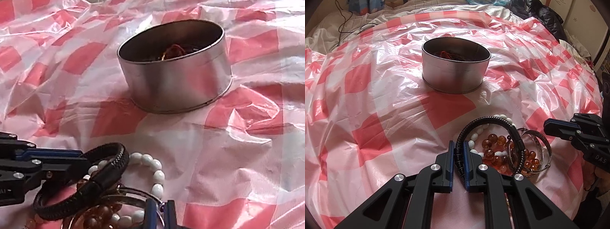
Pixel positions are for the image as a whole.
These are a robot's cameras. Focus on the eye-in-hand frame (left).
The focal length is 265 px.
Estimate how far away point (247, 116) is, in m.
0.183
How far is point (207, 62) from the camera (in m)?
0.196
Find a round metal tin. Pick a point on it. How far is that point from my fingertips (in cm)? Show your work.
Where the fingertips would meet: at (162, 217), depth: about 12.9 cm
Round metal tin: at (176, 80), depth: about 19.8 cm
Ahead = object depth - fingertip depth = 19.8 - 12.9 = 6.9 cm
Right of the fingertips: about 1.1 cm
Down from the fingertips: about -8.6 cm
Distance = sqrt(ahead^2 + right^2 + down^2) = sqrt(6.9^2 + 1.1^2 + (-8.6)^2) = 11.1 cm
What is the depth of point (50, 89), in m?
0.325
